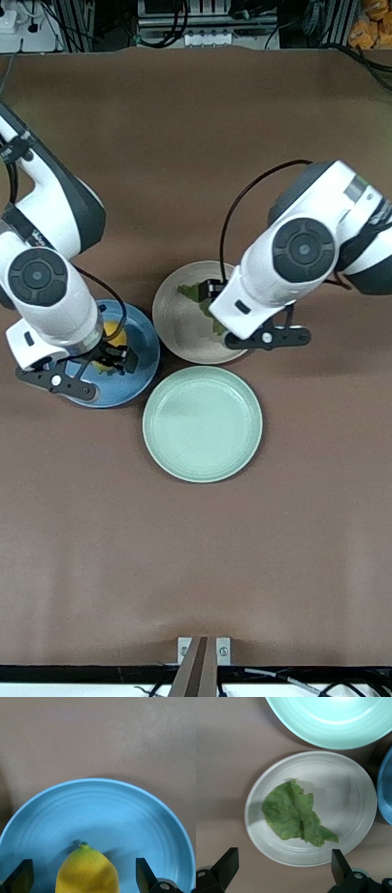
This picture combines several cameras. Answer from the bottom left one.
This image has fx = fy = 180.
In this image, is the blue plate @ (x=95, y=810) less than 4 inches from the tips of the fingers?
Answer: yes
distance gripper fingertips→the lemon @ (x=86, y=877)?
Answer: 0.9 inches
